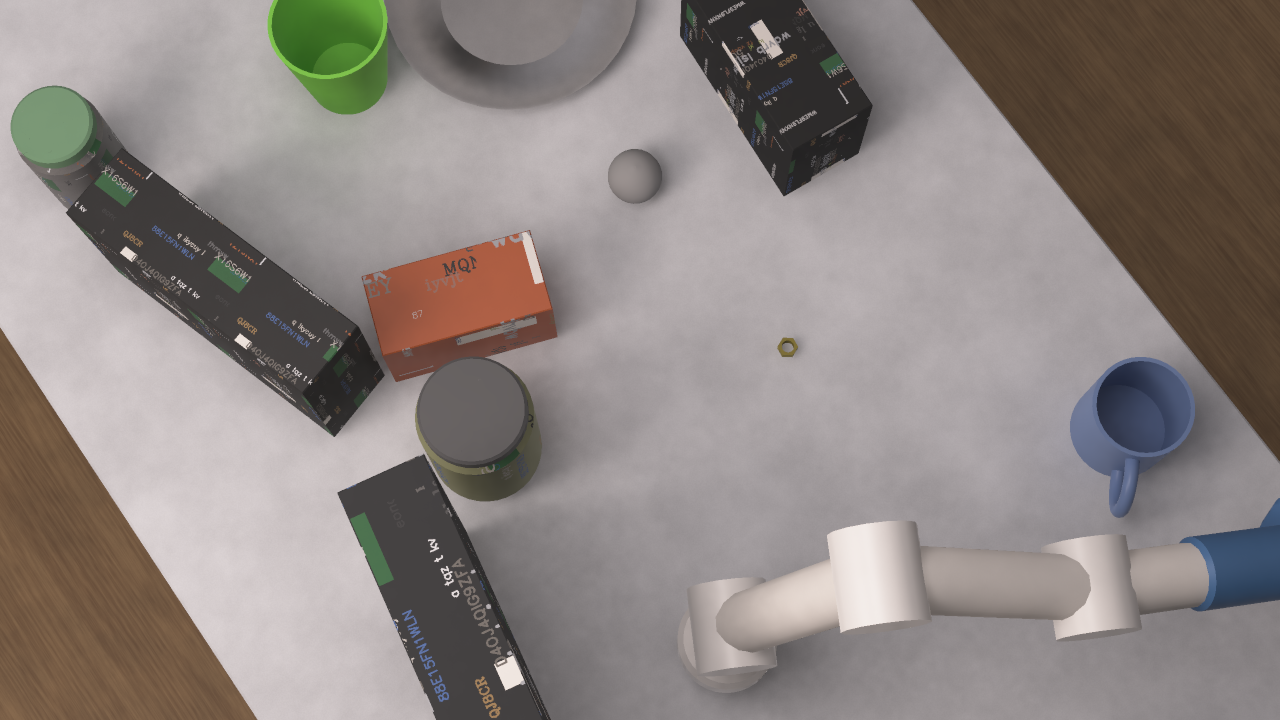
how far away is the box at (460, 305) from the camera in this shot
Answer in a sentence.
That's 1.42 metres.

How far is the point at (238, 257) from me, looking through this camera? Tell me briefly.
Roughly 1.37 metres.

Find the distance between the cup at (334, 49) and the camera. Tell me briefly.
Around 1.55 metres.

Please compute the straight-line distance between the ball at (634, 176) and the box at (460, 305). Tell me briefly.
Best guess: 0.17 metres.

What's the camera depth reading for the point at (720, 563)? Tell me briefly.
Depth: 1.46 metres.

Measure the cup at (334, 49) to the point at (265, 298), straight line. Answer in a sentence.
I'd say 0.27 metres.

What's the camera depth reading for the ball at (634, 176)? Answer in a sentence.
The depth is 1.49 metres.

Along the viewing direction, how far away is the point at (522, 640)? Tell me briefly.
Close to 1.45 metres.

